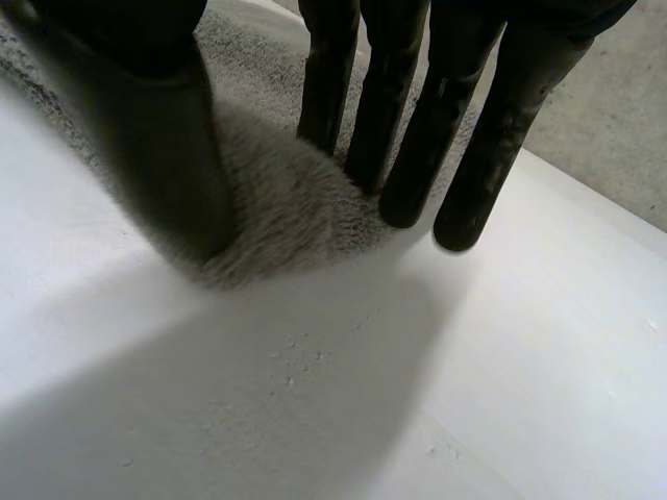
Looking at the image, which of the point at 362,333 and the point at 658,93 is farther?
the point at 658,93

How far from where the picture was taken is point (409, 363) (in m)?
0.279

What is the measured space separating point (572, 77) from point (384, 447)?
0.521 metres

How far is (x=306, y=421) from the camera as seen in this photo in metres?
0.236

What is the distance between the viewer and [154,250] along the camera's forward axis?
10.75 inches

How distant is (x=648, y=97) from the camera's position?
487mm

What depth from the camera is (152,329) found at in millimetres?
241

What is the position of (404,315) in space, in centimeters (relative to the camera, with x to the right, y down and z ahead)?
(5.5, 5.1, 30.3)

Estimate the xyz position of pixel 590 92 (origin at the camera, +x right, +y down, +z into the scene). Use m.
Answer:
(0.331, -0.196, 0.517)

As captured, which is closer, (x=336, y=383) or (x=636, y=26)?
(x=336, y=383)

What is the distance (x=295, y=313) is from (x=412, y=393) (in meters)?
0.092

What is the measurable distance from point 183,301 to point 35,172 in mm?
144

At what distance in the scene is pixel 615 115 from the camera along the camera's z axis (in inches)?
20.06

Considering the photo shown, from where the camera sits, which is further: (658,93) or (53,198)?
(658,93)

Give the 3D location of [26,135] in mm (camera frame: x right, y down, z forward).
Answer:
(-224, -82, 300)

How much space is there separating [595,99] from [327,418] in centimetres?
52.2

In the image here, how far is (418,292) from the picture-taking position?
0.321m

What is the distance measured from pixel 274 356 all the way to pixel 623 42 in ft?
1.796

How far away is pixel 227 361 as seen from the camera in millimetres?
243

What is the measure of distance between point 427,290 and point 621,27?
0.429 m

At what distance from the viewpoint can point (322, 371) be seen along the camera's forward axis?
0.844 feet
